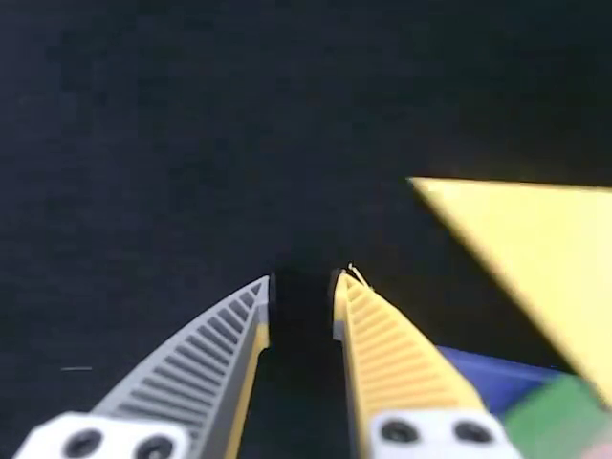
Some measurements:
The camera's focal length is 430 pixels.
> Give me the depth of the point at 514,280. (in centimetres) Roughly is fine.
That's 13 centimetres.
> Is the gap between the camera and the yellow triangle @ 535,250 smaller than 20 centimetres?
yes
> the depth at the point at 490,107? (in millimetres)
Roughly 115 millimetres from the viewpoint.
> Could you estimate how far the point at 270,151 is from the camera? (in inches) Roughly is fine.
That's 5 inches.
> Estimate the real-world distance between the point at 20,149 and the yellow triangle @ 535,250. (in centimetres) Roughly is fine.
About 14 centimetres apart.
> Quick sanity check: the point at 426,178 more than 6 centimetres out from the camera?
yes
